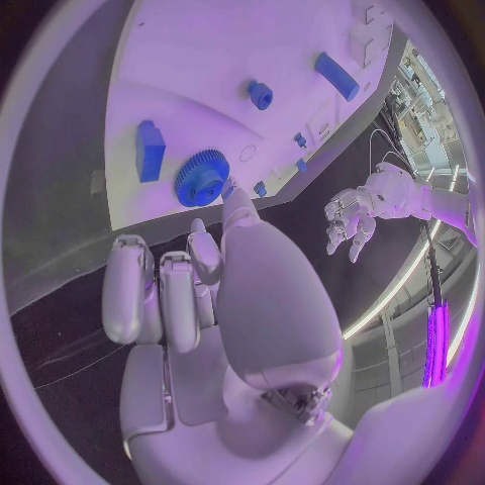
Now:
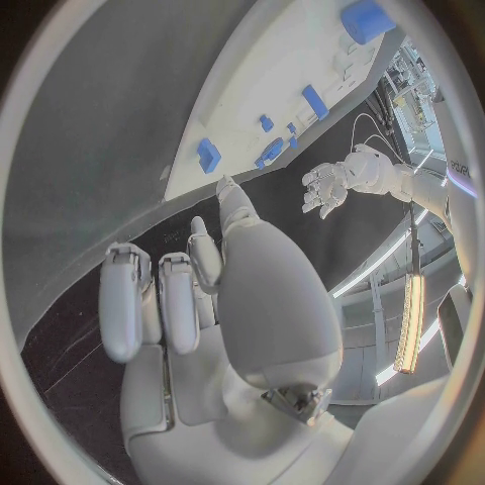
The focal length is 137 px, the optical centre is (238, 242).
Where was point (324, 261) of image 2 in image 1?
[336, 302]
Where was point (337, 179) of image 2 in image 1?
[362, 207]
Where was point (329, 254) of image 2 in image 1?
[341, 294]
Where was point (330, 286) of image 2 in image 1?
[342, 327]
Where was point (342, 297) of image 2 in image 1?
[352, 338]
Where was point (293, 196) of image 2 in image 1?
[302, 233]
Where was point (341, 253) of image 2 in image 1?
[353, 292]
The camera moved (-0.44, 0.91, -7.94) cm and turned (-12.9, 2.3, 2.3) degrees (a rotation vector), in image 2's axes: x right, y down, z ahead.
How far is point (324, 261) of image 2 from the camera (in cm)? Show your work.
In image 1: (336, 302)
Lens distortion: too large to triangulate
Depth ≈ 109.7 cm
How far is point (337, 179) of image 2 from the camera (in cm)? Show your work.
In image 1: (362, 207)
Lens distortion: too large to triangulate
Depth ≈ 29.3 cm
